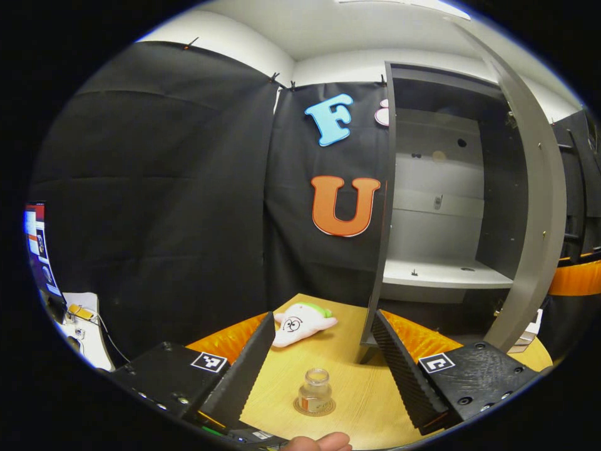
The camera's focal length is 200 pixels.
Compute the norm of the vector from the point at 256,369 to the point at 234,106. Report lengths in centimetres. 104.9 centimetres
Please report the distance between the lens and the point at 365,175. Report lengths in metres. 0.819 metres
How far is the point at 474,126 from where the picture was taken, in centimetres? 43.0 centimetres
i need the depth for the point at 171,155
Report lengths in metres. 0.658 metres
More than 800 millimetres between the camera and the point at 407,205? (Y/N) N
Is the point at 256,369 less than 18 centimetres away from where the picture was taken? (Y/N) Y
